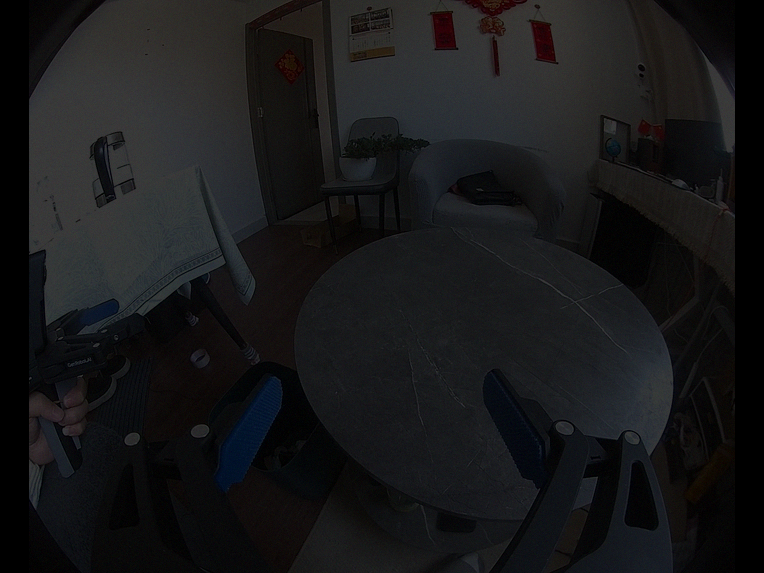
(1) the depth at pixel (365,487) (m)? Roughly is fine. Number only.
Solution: 0.4
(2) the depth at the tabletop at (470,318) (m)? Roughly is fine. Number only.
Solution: 0.3
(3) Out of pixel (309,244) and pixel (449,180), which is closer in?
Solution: pixel (449,180)
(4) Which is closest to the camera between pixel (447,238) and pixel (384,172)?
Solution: pixel (447,238)
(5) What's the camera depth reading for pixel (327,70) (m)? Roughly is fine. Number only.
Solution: 1.4
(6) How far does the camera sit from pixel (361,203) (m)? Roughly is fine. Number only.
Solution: 1.9
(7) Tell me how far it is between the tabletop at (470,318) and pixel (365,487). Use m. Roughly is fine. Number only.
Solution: 0.4
